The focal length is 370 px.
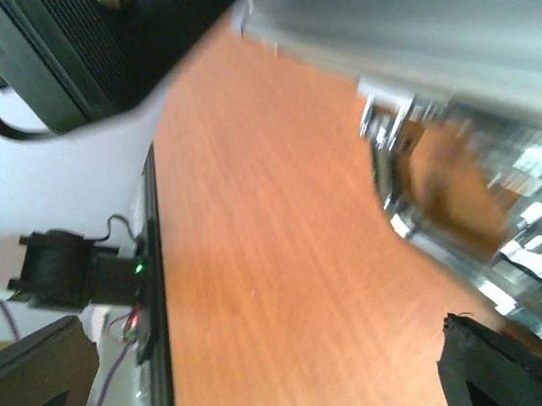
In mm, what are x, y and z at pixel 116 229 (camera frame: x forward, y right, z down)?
(781, -329, 56)

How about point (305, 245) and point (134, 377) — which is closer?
point (305, 245)

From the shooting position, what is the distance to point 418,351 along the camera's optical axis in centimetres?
11.5

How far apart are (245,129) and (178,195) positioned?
0.577 feet

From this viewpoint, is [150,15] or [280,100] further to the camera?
[280,100]

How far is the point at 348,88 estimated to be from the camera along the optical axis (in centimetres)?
17.2

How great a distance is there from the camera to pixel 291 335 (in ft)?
0.577

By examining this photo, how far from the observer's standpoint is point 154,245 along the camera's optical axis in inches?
18.52

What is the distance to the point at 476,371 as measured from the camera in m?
0.080

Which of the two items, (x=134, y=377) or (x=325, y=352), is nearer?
(x=325, y=352)

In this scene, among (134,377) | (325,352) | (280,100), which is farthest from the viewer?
(134,377)

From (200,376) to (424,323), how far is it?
19.9 cm

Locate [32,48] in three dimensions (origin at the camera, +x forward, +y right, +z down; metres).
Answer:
(0.058, -0.038, -0.025)

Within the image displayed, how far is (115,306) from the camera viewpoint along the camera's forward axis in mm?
440

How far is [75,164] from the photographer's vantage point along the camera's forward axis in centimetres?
68.3

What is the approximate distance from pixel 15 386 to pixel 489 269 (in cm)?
10.3

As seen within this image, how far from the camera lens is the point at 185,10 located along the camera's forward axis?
6.2cm

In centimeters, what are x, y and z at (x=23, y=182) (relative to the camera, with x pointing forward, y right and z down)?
(67.5, -46.2, -3.8)

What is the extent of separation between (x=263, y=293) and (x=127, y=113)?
0.157 meters

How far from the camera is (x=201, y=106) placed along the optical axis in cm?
40.7

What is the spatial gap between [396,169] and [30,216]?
800mm

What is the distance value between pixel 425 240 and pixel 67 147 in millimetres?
695

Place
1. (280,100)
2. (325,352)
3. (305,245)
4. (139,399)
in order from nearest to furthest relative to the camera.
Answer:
(325,352) < (305,245) < (280,100) < (139,399)
